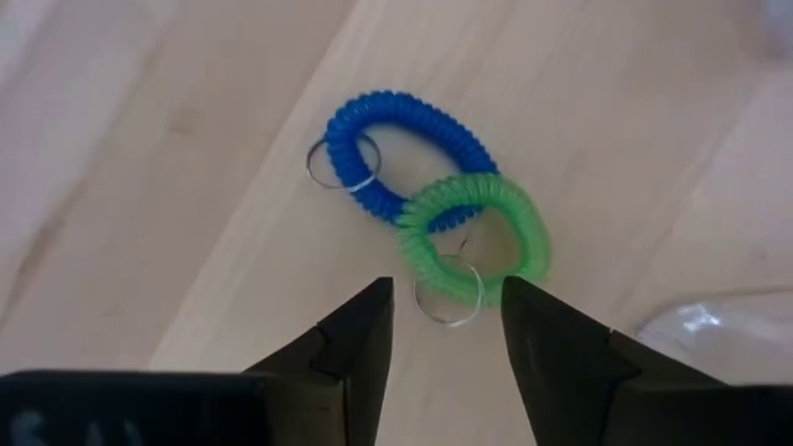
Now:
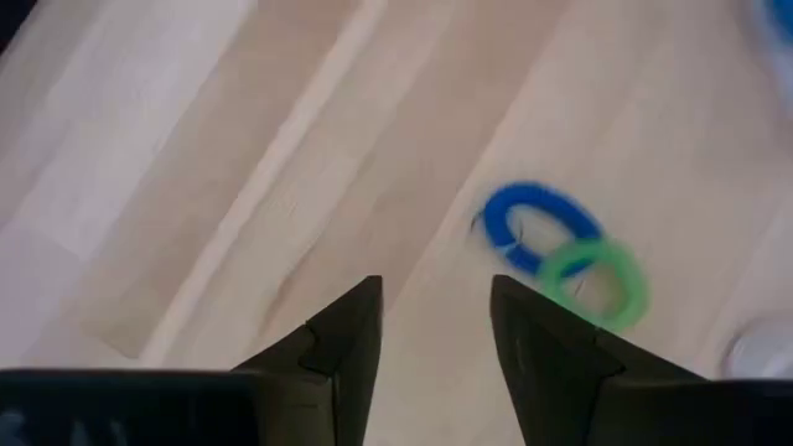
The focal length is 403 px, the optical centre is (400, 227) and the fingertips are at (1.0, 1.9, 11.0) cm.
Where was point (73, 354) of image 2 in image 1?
out of view
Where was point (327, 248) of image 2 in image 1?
[101, 188]
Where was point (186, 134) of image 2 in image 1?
out of view
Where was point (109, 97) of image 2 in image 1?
out of view
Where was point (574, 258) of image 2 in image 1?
[456, 203]
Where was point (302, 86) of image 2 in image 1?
out of view
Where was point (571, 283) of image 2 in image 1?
[451, 236]
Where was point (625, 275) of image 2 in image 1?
[523, 229]
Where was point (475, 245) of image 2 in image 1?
[315, 184]
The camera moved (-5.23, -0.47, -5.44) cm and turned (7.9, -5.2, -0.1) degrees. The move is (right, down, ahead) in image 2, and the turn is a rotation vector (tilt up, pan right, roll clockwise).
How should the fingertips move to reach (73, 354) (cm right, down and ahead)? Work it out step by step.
Same point in image 1: out of view, so can't triangulate
Depth by eye ≈ 19.4 cm
Right of the camera ≈ -16.0 cm
Down from the camera ≈ 6.2 cm
From the fingertips = (right, down, depth) - fingertips = (-16.0, 6.2, 19.4) - (1.0, 1.9, 11.0) = (-17.0, 4.3, 8.4) cm
Would closing now pinch that exact spot? no
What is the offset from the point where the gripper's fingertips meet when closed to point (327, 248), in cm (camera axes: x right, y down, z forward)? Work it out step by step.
Same point in image 1: (101, 188)
Lens distortion: small
Corrected for the turn = (101, 188) rotated by (-7.9, 5.2, 0.1) degrees = (155, 244)
Parallax in x = 155 - 327 = -172 px
Pixels from centre = 155 - 400 = -245 px
Depth = (focal length · move right - pixels from centre · move ahead) / parallax = (403 · (-5.23) - (-245) · (-5.44)) / (-172) = (-2107.69 - 1332.8) / (-172) = -3440.49 / (-172) = 20.0 cm
Right of the camera = (x - centre x) · depth / focal length = (327 - 400) · 20.0 / 403 = -3.6 cm
Down from the camera = (y - centre y) · depth / focal length = (248 - 227) · 20.0 / 403 = 1.0 cm
From the fingertips = (right, down, depth) - fingertips = (-3.6, 1.0, 20.0) - (1.0, 1.9, 11.0) = (-4.6, -0.9, 9.0) cm
Would closing now pinch that exact spot? no
